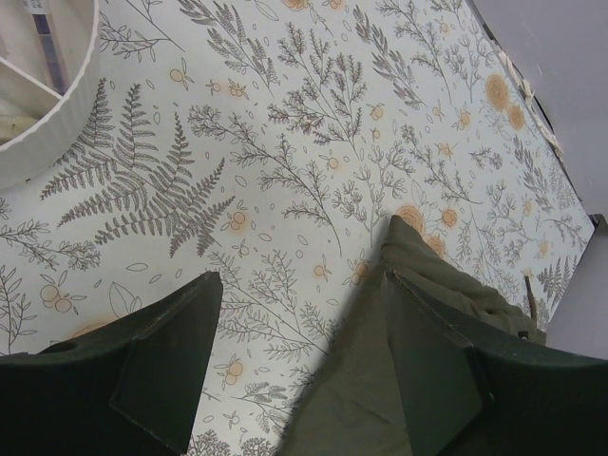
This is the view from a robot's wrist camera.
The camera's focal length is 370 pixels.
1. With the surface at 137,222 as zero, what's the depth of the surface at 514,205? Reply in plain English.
18 centimetres more distance.
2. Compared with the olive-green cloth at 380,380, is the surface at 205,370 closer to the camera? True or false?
True.
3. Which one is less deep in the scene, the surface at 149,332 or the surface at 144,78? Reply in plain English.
I'd say the surface at 149,332.
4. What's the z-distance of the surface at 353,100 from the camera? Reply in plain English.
That's 32 centimetres.
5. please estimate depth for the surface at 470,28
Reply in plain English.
That's 39 centimetres.
